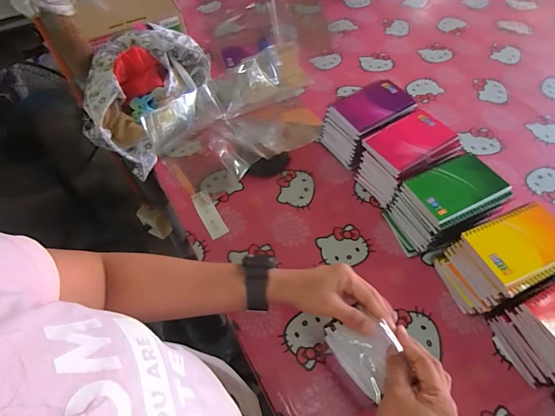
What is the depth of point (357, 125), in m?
0.598
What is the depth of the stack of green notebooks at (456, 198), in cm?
54.6
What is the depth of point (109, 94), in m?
0.652
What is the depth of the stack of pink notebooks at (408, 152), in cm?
59.7
